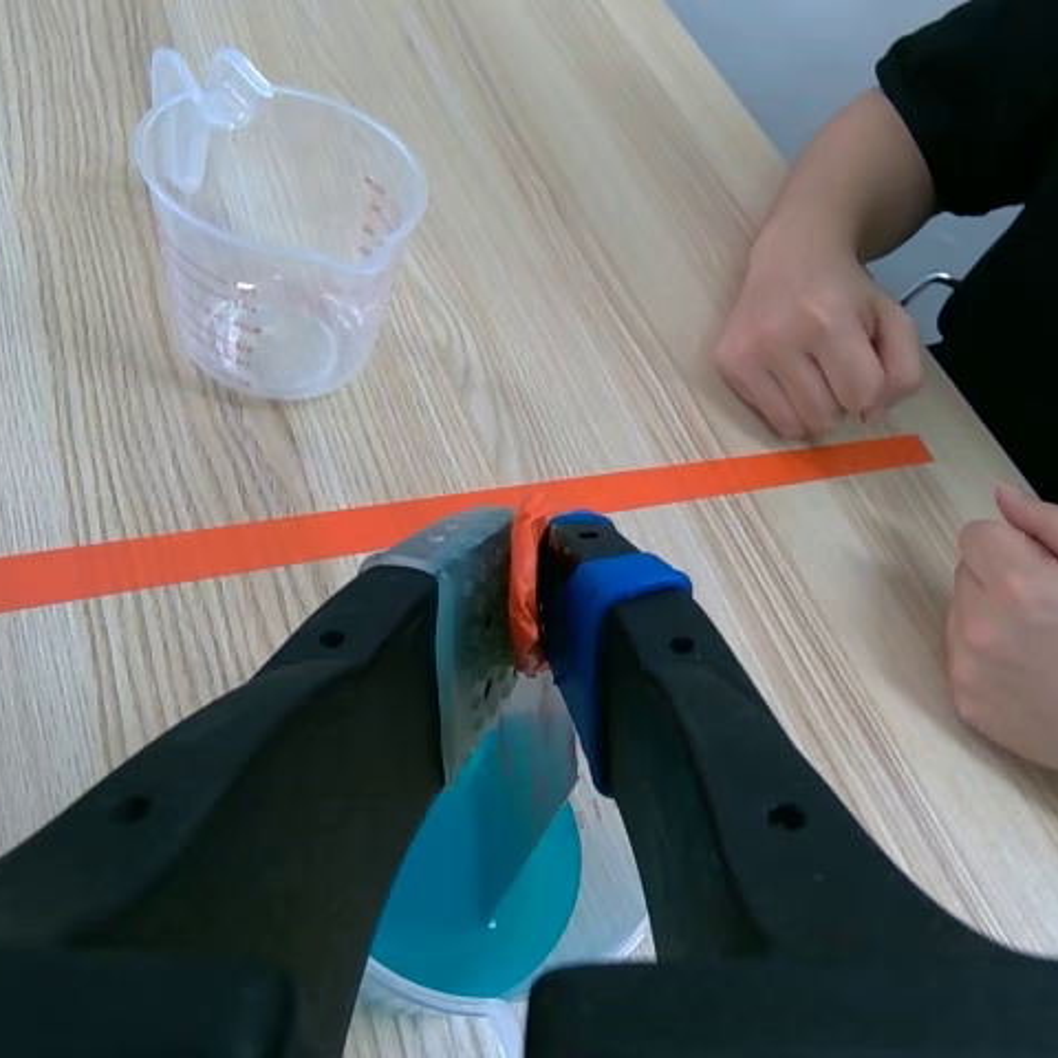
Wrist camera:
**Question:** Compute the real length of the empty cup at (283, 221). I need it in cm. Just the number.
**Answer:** 11

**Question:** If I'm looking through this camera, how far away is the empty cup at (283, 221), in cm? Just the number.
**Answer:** 35

